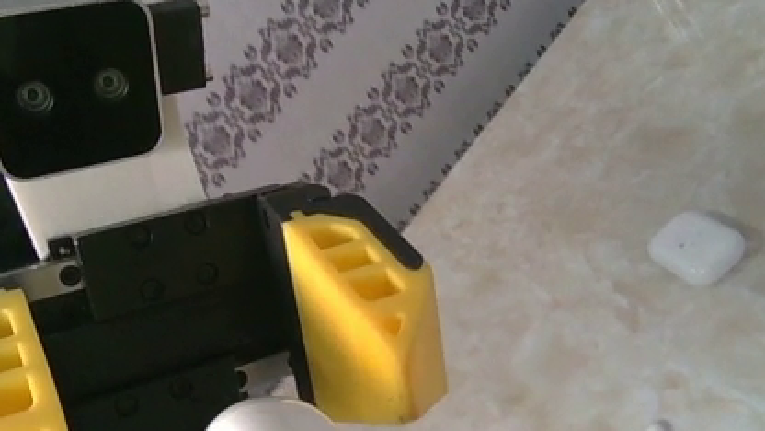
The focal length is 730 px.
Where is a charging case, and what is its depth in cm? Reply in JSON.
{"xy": [696, 247], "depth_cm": 48.1}
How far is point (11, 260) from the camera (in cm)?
27.7
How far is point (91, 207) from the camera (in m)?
0.199
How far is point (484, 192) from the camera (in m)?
0.717
